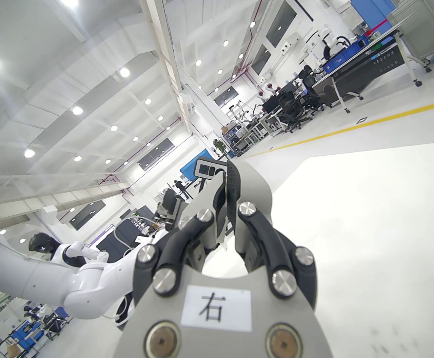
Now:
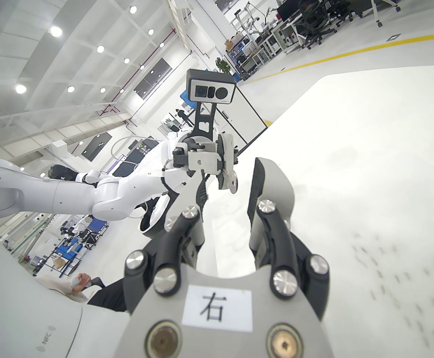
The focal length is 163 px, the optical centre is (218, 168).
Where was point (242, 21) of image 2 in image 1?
[235, 113]
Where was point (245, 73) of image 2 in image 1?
[238, 151]
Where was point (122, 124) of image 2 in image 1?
[119, 193]
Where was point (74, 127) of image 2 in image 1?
[69, 194]
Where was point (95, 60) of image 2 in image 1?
[106, 137]
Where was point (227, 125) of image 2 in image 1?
hidden
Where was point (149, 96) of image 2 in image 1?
[151, 168]
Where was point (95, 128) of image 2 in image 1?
[91, 196]
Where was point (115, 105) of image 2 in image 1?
[116, 175]
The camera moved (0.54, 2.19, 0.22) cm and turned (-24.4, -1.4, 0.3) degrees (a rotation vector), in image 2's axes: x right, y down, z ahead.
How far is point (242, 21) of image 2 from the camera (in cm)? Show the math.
Same point in image 1: (235, 113)
Lens distortion: too large to triangulate
Estimated depth ~ 530.6 cm
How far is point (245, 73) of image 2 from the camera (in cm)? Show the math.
Same point in image 1: (238, 151)
Lens distortion: small
Corrected for the turn = (238, 151) rotated by (24.4, 1.4, -0.3) degrees = (245, 72)
Disparity in y = 72 - 73 = -1 px, too small to triangulate
Estimated depth ~ 620.4 cm
